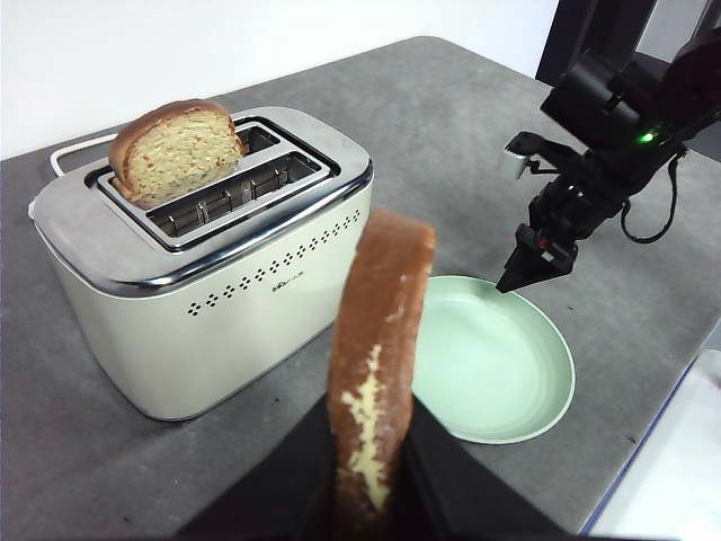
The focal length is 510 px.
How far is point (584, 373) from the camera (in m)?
0.536
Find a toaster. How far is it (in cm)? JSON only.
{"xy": [194, 292], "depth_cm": 34.2}
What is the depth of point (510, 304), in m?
0.575
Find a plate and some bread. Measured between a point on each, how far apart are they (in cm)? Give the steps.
Plate: pixel (493, 377), depth ≈ 51.8 cm
Bread: pixel (171, 151), depth ≈ 39.2 cm
Gap in the image plane ≈ 34.1 cm
Depth gap = 51.8 − 39.2 = 12.6 cm
Straight-line distance = √(gap in the image plane² + depth gap²) = √(34.1² + 12.6²) = 36.4 cm
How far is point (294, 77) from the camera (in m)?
0.972
